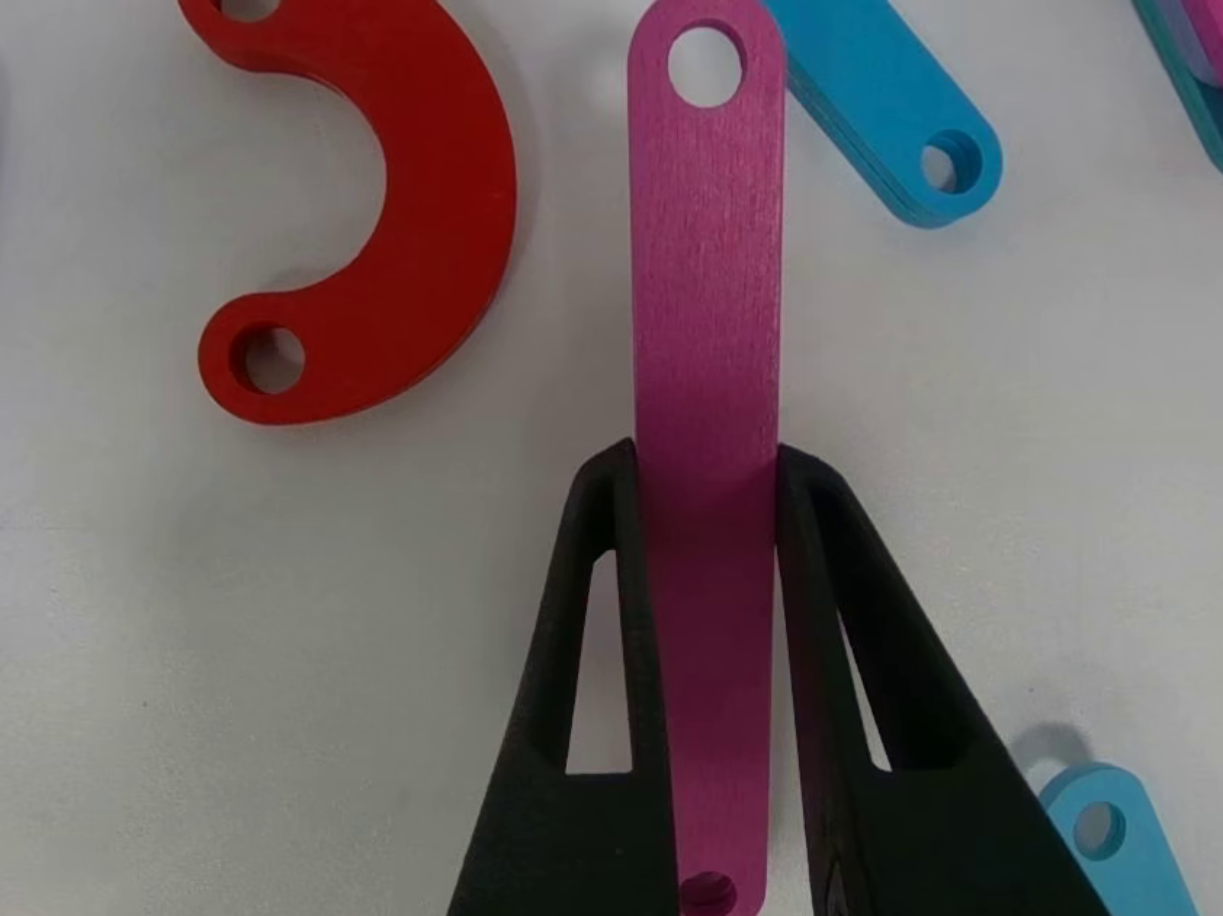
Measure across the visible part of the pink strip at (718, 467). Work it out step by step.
Physical span ≈ 1.7 cm
Opposite edges: (638, 467), (776, 467)
Span in the image = 776 - 638 = 138 px
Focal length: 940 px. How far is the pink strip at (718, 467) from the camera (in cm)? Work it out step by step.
Distance = focal length · physical span / span in the image = 940 · 1.7 / 138 = 11.6 cm
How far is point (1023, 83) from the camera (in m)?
0.155
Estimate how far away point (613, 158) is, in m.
0.143
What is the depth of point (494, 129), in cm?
13.3
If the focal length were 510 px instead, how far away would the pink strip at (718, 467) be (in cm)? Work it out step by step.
Distance = focal length · physical span / span in the image = 510 · 1.7 / 138 = 6.3 cm
